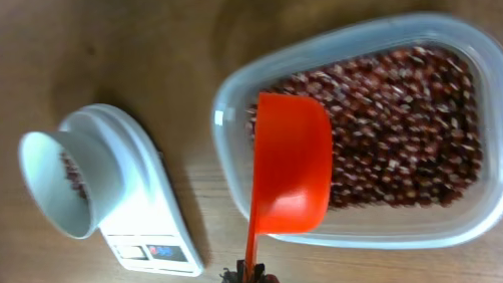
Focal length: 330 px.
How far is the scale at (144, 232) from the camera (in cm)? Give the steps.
Real size ≈ 22.3 cm
Opposite edges: (94, 104), (162, 273)
Apparent size = √((162 − 94)² + (273 − 104)²) = 182 px
Depth = focal length × real size ÷ apparent size = 330 × 22.3 ÷ 182 = 40.4 cm
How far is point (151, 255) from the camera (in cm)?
41.4
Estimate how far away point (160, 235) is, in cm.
38.1
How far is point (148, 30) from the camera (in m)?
0.310
